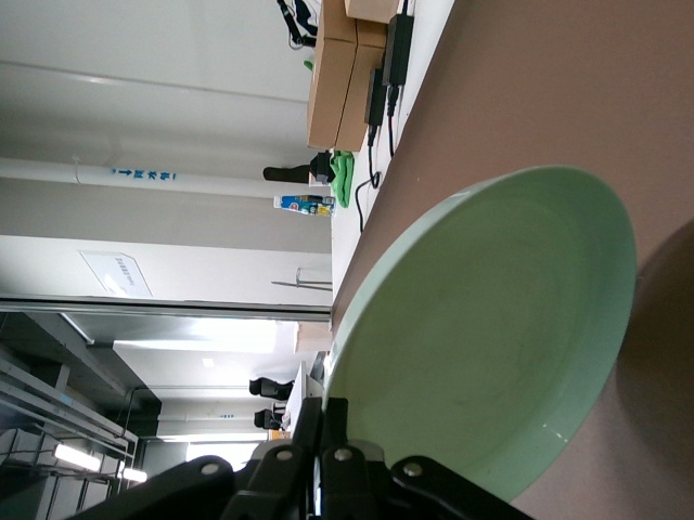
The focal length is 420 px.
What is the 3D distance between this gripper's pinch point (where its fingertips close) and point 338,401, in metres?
0.016

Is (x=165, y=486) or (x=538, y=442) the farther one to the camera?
(x=538, y=442)

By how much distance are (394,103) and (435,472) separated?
2.324ft

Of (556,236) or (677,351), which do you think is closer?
(556,236)

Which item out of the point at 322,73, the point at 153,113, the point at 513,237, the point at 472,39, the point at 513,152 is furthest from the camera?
the point at 153,113

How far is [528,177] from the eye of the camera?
5.77 inches

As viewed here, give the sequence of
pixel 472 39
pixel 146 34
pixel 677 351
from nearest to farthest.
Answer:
pixel 677 351 < pixel 472 39 < pixel 146 34

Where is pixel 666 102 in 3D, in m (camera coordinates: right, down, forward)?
(0.162, -0.083, 0.214)

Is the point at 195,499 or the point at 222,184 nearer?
the point at 195,499

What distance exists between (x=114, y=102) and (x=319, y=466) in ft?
9.561

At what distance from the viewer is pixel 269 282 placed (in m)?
2.986

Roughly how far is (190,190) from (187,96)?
589 millimetres

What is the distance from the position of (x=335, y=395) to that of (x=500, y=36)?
0.369m

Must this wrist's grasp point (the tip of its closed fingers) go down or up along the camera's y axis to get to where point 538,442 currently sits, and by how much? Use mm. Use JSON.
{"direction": "down", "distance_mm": 29}

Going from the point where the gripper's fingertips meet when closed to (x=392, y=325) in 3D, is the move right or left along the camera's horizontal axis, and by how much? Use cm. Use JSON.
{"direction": "right", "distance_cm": 2.6}

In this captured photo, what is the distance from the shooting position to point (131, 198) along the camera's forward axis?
2745mm

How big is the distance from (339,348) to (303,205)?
128.1 centimetres

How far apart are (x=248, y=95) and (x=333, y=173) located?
1.464 meters

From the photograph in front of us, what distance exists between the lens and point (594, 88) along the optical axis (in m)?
0.263

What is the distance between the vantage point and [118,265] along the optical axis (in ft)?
9.217

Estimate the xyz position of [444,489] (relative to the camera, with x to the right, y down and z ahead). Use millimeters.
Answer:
(23, 54, 101)

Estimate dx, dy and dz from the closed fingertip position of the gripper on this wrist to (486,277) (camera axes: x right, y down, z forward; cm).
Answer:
(6.6, -5.7, 0.9)

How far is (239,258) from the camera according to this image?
2.766 meters

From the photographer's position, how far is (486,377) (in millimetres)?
199

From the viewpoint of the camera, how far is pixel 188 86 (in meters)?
2.416

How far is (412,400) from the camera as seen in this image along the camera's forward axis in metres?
0.186

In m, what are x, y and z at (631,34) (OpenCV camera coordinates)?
(0.161, -0.132, 0.238)
